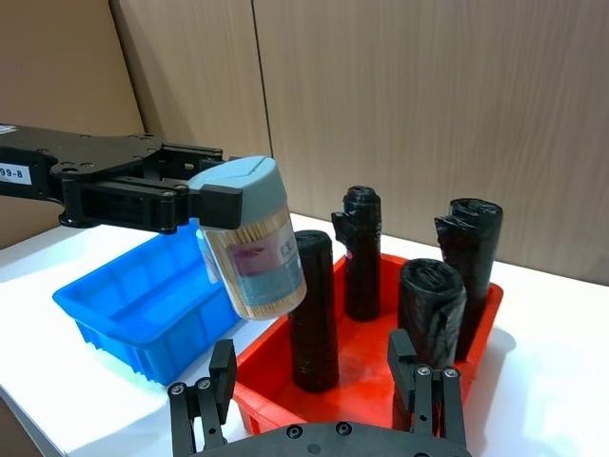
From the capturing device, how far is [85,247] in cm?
70.1

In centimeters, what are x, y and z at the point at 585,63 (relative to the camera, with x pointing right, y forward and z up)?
(30.0, 39.4, 17.6)

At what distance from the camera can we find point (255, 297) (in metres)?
0.204

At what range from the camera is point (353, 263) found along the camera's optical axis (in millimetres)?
420

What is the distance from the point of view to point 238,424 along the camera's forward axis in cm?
35.0

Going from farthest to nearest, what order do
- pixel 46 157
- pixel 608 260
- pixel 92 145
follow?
pixel 608 260, pixel 92 145, pixel 46 157

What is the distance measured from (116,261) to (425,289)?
1.332 ft

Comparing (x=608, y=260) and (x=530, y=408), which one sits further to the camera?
(x=608, y=260)

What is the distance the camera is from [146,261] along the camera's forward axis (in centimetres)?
52.8

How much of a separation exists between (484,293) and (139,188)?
320mm

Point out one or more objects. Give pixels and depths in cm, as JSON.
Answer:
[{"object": "held tub", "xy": [251, 242], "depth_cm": 18.9}]

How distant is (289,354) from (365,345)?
0.300ft

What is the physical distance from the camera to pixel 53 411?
0.381m

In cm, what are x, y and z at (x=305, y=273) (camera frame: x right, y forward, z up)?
(0.2, 30.8, -3.7)

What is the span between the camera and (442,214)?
0.563 meters

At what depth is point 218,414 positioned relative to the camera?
127 millimetres

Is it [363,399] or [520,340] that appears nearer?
[363,399]

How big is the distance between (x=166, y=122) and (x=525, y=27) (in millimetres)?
710
